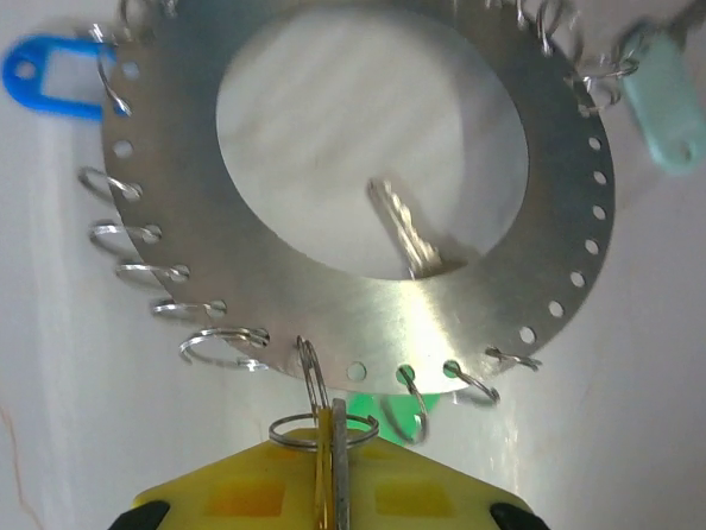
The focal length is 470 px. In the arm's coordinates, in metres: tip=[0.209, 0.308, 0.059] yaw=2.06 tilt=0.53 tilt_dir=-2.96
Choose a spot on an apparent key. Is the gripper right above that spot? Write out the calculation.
Apparent key: pixel (339, 510)
Going straight down, the gripper lands at: (301, 403)
Offset right in the picture ≈ -0.005 m, ignoring height (the point only appears right of the landing spot because of the viewpoint)
Offset up in the picture ≈ 0.003 m
Picture right, in the arm's axes = (cos(yaw), sin(yaw)) = (cos(2.06), sin(2.06)) = (-0.470, 0.883)
Picture up, in the arm's axes = (-sin(yaw), cos(yaw)) = (-0.883, -0.470)
Move = offset right × picture right + offset up × picture up = -0.005 × (-0.470, 0.883) + 0.003 × (-0.883, -0.470) = (0.000, -0.006) m
New position = tip + move = (0.209, 0.308) + (0.000, -0.006) = (0.209, 0.302) m
Distance to move = √(0.000² + (-0.006)²) = 0.006 m
Lined up (within 0.02 m)? 0.006 < 0.02, so yes
